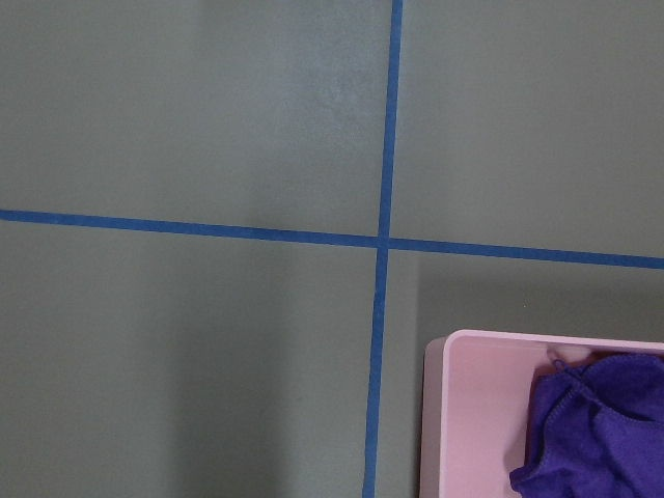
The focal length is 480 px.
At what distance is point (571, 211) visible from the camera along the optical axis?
1.420 ft

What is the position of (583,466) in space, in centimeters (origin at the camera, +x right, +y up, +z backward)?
(19.1, -16.7, -36.5)

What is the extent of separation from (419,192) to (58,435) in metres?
0.370

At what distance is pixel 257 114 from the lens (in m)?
0.441

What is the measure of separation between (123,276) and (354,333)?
0.675ft

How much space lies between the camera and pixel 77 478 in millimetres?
391

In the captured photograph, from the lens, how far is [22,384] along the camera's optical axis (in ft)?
1.319

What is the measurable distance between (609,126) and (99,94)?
473mm

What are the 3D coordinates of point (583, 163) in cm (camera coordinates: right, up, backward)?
(23.0, 7.7, -44.0)

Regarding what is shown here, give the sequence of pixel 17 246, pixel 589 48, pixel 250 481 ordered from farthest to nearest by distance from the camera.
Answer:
pixel 589 48 > pixel 17 246 > pixel 250 481

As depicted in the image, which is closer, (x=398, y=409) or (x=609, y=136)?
(x=398, y=409)

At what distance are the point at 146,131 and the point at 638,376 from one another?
18.65 inches

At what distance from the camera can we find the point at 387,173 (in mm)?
435

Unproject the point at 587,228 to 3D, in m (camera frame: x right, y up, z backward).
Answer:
(0.229, 0.017, -0.431)

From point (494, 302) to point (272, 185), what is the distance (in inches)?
8.74

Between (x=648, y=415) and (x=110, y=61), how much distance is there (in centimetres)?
56.0

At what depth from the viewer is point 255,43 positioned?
1.482 ft

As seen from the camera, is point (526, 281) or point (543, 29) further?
point (543, 29)

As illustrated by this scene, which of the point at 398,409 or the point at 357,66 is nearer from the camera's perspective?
the point at 398,409

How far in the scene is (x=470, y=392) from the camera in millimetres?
405

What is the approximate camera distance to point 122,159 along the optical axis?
43.2 cm

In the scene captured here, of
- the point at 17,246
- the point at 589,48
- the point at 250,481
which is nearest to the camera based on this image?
the point at 250,481

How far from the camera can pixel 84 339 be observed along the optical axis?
1.340 ft
